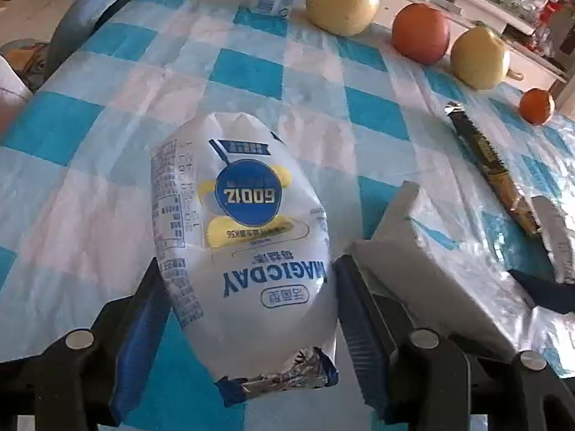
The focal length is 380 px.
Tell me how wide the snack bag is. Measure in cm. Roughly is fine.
5
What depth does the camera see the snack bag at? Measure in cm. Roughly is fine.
12
